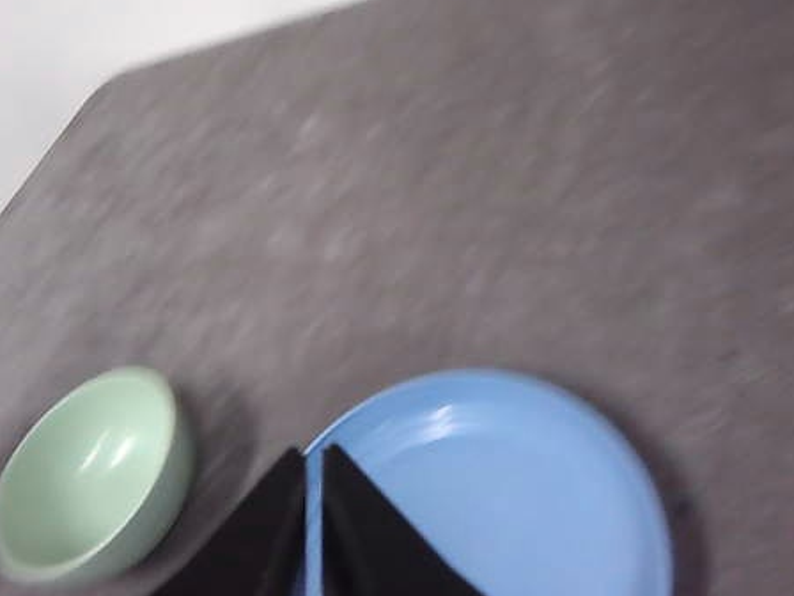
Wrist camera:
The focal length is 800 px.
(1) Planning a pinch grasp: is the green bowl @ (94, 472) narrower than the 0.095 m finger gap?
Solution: no
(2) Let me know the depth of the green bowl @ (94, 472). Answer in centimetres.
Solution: 53.9 cm
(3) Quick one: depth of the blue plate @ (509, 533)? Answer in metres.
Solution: 0.373 m
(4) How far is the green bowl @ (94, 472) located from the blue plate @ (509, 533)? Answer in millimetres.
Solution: 290 mm
